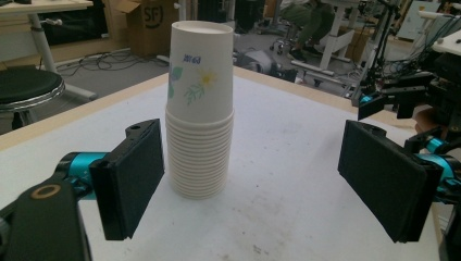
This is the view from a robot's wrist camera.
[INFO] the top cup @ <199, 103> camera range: 21.1 cm
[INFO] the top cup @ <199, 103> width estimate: 5.5 cm
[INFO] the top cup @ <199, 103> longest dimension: 8.9 cm
